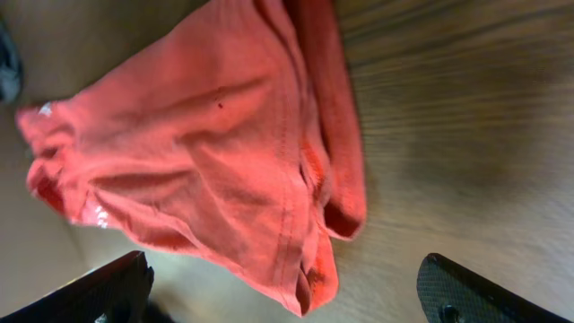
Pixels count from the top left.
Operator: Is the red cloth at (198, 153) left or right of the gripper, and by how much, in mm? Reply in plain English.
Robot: In the left-right direction, the red cloth at (198, 153) is displaced from the claw by 53 mm to the left.
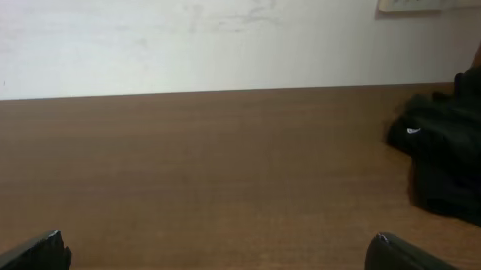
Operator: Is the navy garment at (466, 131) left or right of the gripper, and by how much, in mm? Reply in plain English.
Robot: In the left-right direction, the navy garment at (466, 131) is displaced from the claw by 314 mm to the right.
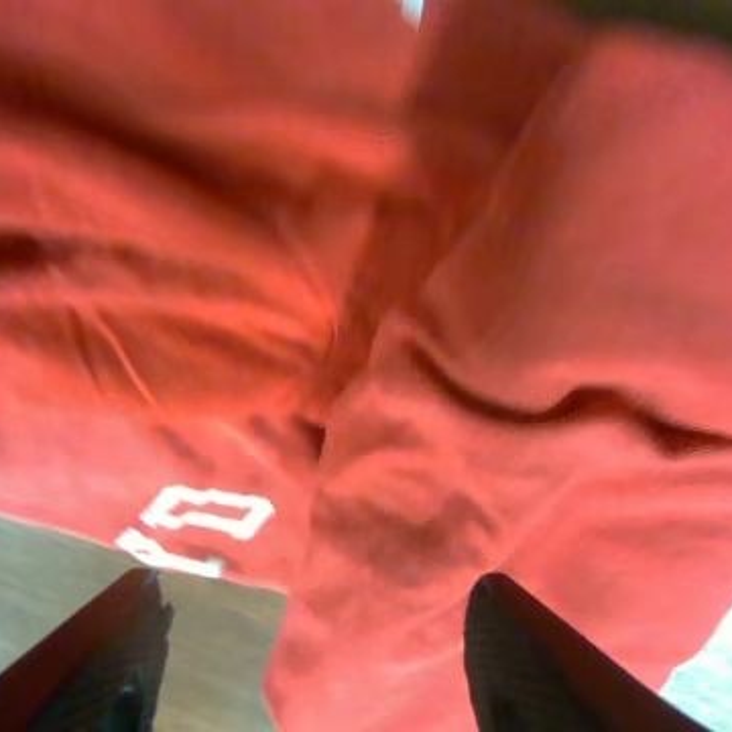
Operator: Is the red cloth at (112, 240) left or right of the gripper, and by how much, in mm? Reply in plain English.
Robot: In the left-right direction, the red cloth at (112, 240) is displaced from the claw by 62 mm to the left.
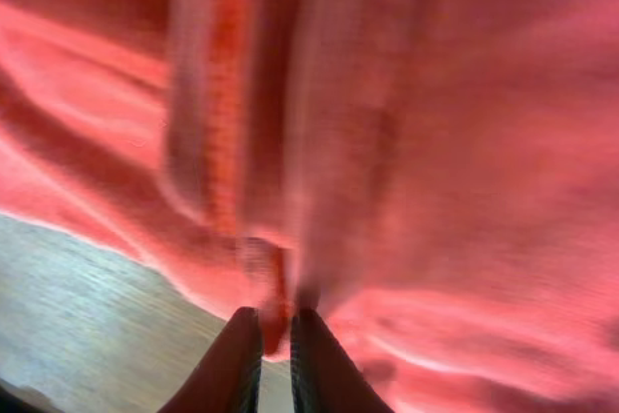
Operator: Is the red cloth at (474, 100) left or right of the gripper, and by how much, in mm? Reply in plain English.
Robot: In the left-right direction, the red cloth at (474, 100) is displaced from the claw by 32 mm to the right.
